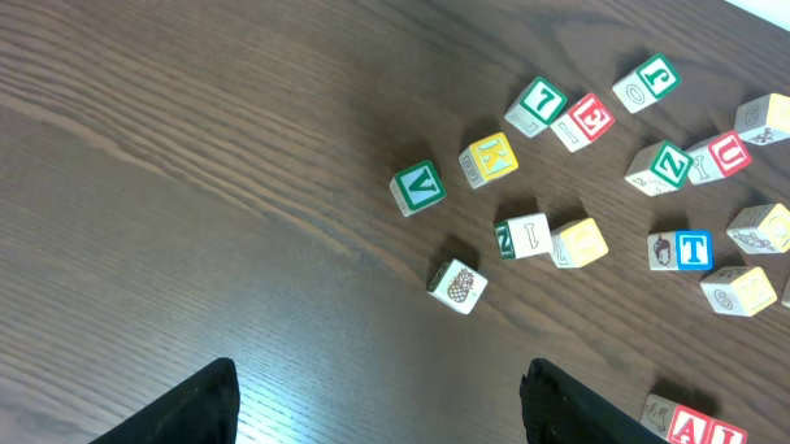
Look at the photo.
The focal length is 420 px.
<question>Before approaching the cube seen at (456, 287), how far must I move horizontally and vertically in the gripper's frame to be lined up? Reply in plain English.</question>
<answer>Move 5.7 centimetres to the right and 9.6 centimetres down.</answer>
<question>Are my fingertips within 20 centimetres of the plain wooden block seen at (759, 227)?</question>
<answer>no</answer>
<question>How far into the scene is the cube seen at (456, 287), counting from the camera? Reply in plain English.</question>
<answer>I'd estimate 30.4 centimetres.</answer>
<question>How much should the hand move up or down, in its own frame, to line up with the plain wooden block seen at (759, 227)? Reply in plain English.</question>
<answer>Move 7.0 centimetres down.</answer>
